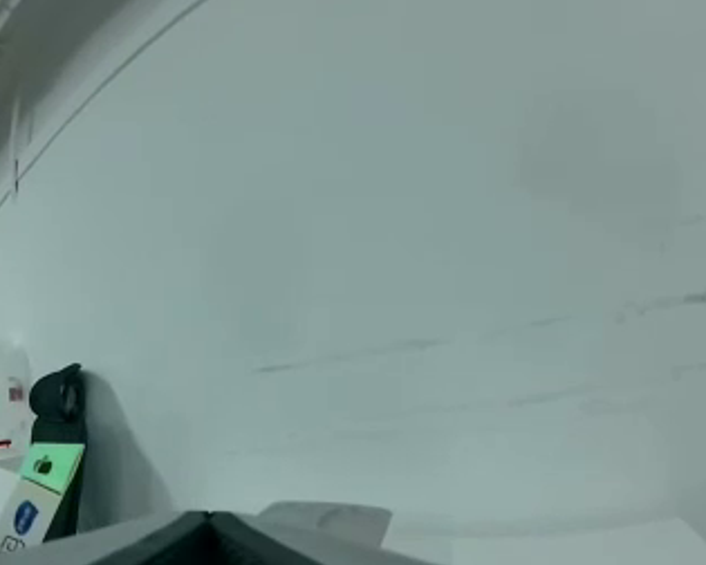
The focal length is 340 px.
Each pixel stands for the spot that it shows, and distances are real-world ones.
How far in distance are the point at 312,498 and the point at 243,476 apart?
15.6 cm

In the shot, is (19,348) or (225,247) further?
(19,348)

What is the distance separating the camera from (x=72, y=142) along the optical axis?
96.6 centimetres

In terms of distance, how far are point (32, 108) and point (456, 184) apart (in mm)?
2007

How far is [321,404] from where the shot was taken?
590mm

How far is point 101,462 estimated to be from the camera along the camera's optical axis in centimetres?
70.3

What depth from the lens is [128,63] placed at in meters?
0.924

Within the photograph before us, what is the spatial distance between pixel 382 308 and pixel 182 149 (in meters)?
0.633

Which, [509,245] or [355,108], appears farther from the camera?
[355,108]

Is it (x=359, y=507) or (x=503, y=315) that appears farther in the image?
(x=503, y=315)

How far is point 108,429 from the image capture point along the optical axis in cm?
71.4

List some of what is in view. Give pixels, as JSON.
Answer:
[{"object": "bandage box", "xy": [19, 503]}]

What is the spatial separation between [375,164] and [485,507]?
59.6 centimetres

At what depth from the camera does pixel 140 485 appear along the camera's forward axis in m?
0.658

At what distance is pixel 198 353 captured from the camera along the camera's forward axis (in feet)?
2.210

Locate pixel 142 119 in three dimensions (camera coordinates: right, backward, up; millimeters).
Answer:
(-578, -850, 520)

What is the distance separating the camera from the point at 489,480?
50.2cm

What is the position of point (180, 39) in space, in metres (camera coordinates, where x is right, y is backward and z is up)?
(-0.446, -0.857, 0.772)
